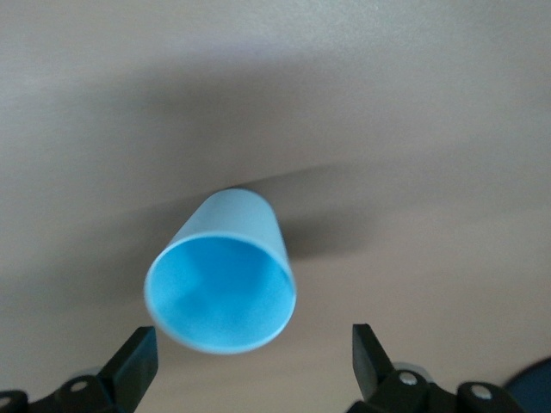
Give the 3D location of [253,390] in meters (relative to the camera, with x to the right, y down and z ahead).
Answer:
(-0.023, 0.175, 0.317)

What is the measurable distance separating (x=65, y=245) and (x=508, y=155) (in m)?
0.323

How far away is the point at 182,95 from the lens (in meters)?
0.205

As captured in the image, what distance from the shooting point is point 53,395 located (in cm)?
10.0

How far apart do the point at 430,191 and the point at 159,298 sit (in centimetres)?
18.9

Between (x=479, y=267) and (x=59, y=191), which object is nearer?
(x=59, y=191)

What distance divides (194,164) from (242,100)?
54 mm

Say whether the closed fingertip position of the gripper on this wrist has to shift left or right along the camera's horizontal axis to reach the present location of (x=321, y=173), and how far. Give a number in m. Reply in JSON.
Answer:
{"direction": "right", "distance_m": 0.041}

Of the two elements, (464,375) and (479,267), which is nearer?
(479,267)

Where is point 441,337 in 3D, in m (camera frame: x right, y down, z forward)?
(0.145, 0.115, 0.293)

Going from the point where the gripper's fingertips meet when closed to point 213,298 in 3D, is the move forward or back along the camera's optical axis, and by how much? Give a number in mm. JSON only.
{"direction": "forward", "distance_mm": 42}

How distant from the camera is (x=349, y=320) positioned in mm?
283

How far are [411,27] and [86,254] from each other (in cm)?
26.9

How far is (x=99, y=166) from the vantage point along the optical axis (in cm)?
22.3

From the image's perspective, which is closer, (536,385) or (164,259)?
(164,259)

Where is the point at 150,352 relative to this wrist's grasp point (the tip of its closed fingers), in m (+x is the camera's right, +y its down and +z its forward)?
(-0.044, 0.002, -0.022)

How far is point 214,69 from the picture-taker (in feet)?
0.651

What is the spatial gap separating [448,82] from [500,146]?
0.060 meters

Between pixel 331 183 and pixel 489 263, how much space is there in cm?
14.6

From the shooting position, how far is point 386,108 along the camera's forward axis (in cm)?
21.0

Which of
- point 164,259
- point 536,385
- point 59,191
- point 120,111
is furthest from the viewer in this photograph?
point 536,385

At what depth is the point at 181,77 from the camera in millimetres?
200

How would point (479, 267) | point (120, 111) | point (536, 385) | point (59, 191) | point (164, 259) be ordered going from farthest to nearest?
point (536, 385) > point (479, 267) > point (59, 191) > point (120, 111) > point (164, 259)

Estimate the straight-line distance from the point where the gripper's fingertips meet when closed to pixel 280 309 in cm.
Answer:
2.3

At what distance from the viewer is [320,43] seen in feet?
0.634

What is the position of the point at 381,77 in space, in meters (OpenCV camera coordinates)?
(0.063, -0.080, 0.202)

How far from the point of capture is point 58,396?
0.099 m
